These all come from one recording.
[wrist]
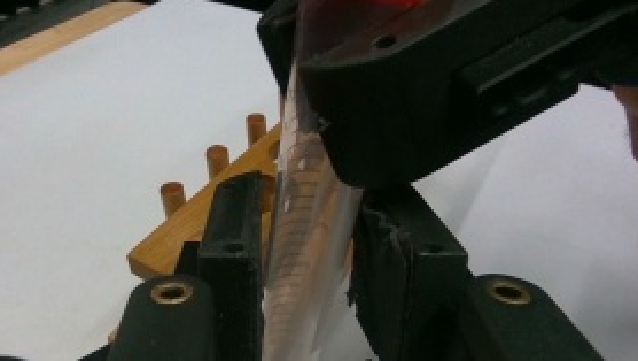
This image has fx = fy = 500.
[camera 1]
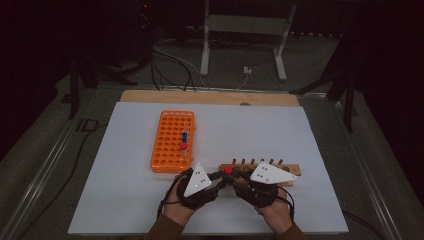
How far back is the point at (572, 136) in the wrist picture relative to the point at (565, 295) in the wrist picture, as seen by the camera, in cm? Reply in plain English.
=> Just about 11.5 cm.
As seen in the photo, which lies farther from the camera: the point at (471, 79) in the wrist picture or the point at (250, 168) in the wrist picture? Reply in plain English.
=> The point at (250, 168) in the wrist picture is deeper.
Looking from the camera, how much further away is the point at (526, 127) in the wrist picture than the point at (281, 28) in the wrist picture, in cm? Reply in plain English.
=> 30.0 cm.
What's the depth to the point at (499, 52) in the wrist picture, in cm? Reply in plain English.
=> It's roughly 7.3 cm from the lens.
